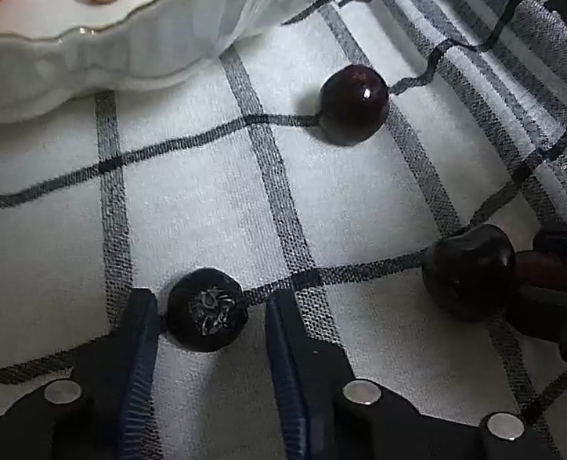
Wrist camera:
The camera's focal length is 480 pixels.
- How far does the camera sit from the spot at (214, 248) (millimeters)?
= 142
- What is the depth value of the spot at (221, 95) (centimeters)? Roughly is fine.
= 17
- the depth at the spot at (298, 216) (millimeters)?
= 151
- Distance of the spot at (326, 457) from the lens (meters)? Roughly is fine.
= 0.07
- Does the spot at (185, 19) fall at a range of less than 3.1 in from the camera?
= No.
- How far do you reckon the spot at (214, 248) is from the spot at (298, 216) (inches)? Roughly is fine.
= 1
